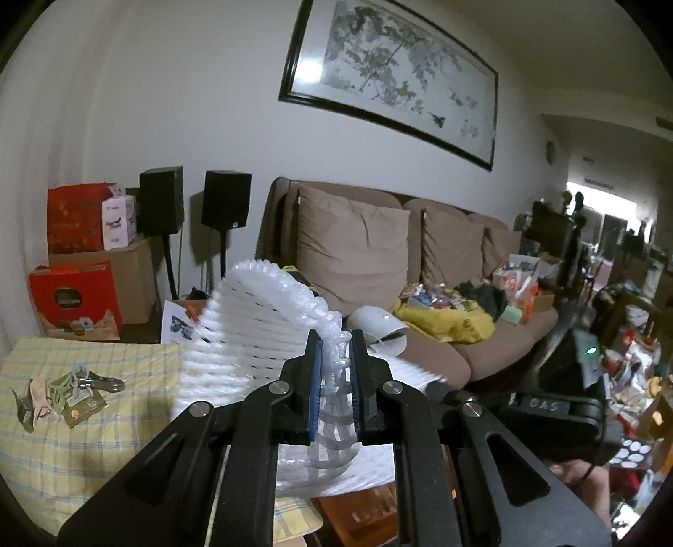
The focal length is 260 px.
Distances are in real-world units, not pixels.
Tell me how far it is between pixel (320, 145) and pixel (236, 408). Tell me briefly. It's about 1269 mm.
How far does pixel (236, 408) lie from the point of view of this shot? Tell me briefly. 69 mm or so.
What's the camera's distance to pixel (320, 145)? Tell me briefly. It's roughly 1158 mm from the lens.
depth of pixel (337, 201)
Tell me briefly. Estimated at 1055 mm.
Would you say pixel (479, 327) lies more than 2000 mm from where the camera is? no
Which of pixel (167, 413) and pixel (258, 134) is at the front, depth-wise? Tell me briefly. That would be pixel (167, 413).
